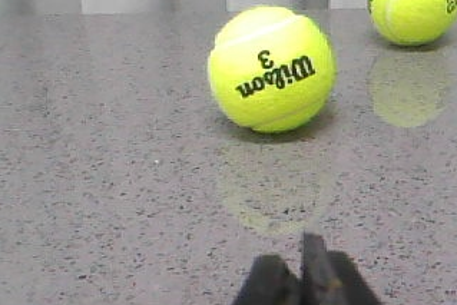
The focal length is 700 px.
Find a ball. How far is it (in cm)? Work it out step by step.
Pixel: (272, 68)
Edge pixels: (213, 48), (330, 91)
Apparent size = √((330 − 213)² + (91 − 48)²) = 125 px
Real size ≈ 6.8 cm
Depth = focal length × real size ÷ apparent size = 700 × 6.8 ÷ 125 = 38.1 cm
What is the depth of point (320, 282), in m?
0.106
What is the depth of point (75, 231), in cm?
31.4
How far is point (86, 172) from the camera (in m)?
0.368
